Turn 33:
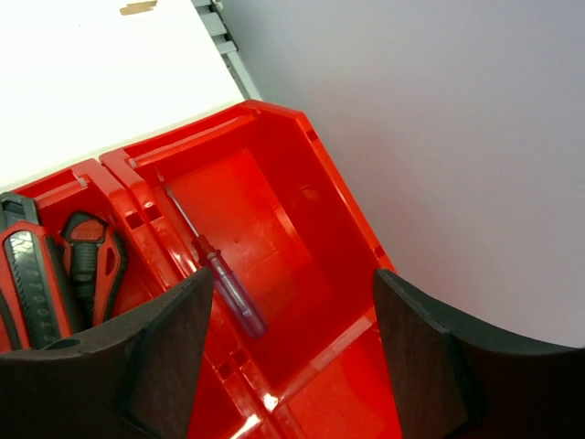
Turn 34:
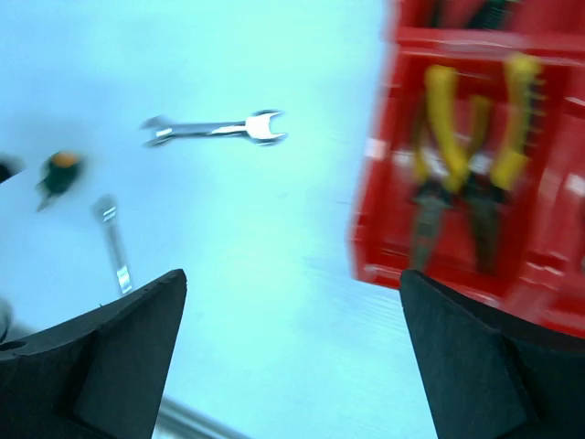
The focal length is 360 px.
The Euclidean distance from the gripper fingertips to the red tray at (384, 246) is 188 mm.
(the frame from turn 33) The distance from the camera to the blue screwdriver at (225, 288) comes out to 258 mm.
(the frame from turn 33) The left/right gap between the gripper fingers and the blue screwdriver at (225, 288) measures 49 mm to the left.
